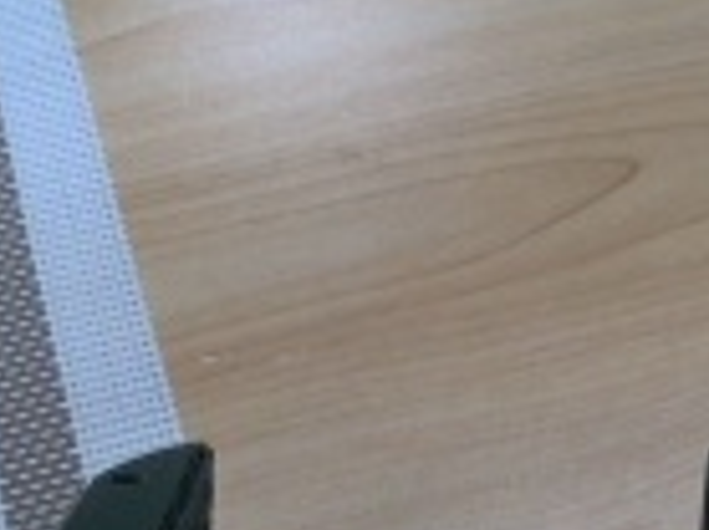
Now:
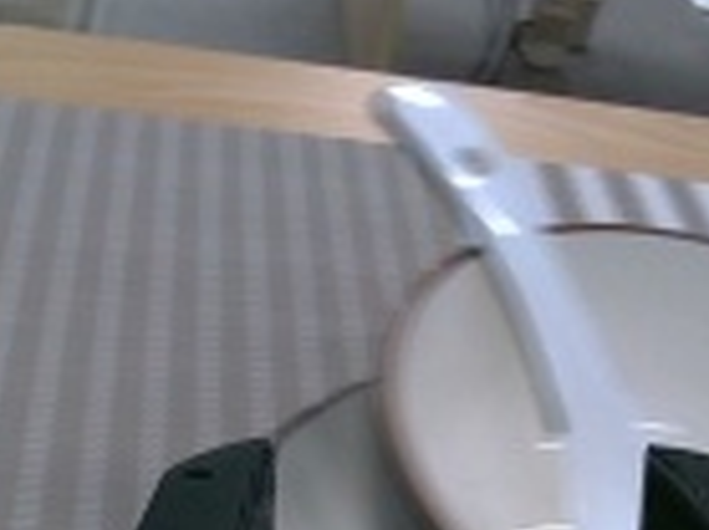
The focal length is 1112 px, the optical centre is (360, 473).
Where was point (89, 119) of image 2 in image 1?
out of view
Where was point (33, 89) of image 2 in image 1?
out of view
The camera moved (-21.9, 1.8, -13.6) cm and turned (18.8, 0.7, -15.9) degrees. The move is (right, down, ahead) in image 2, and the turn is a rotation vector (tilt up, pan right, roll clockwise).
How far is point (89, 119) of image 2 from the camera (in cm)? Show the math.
Match in image 1: out of view, so can't triangulate
Estimated depth ≈ 34.5 cm
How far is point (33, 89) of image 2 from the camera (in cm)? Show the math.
Match in image 1: out of view, so can't triangulate
Estimated depth ≈ 35.3 cm
